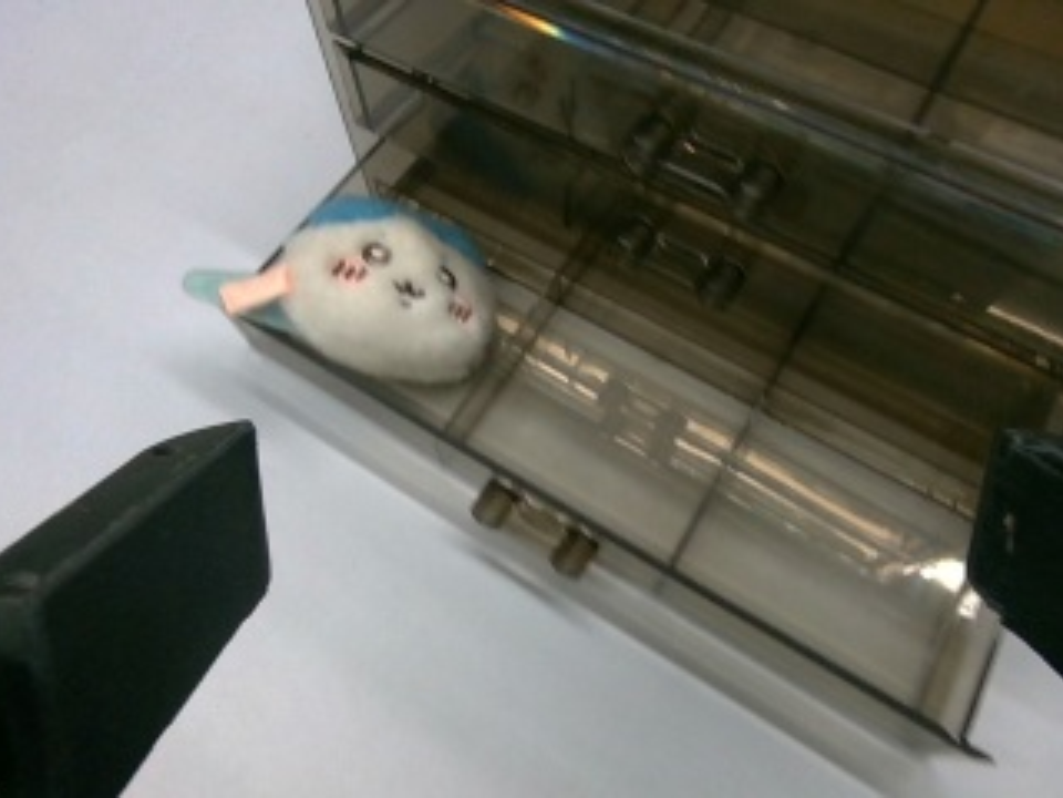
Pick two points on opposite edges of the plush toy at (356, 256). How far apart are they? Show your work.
Actual size ≈ 4.7 cm
Endpoints: (324, 355), (375, 200)
Size in the image = √((375 - 324)² + (355 - 200)²) = 163 px
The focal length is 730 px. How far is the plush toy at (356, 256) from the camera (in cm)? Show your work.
Distance from the camera = focal length · actual size / size in the image = 730 · 4.7 / 163 = 21.0 cm
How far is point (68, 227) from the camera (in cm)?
25.9
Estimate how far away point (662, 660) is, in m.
0.192
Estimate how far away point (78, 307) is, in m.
0.244
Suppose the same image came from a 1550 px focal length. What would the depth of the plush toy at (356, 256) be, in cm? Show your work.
Distance from the camera = focal length · actual size / size in the image = 1550 · 4.7 / 163 = 44.7 cm
